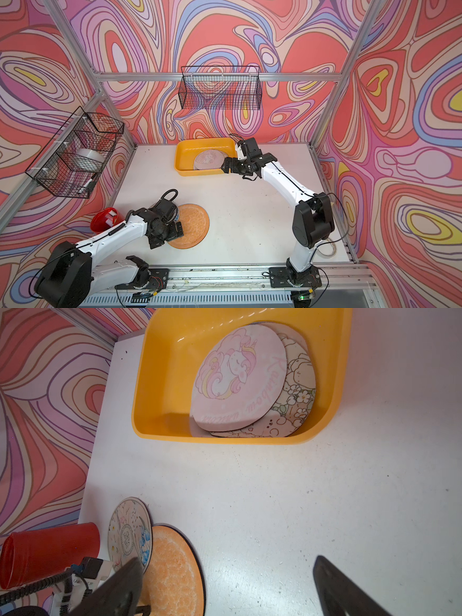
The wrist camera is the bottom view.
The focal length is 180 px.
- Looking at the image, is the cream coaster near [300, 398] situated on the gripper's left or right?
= right
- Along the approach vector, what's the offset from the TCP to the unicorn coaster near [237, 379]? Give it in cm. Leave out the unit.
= 26.0
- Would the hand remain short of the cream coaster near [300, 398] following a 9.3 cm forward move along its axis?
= yes
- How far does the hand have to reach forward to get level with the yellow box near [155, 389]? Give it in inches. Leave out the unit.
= 13.3
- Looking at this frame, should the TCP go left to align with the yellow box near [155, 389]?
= yes
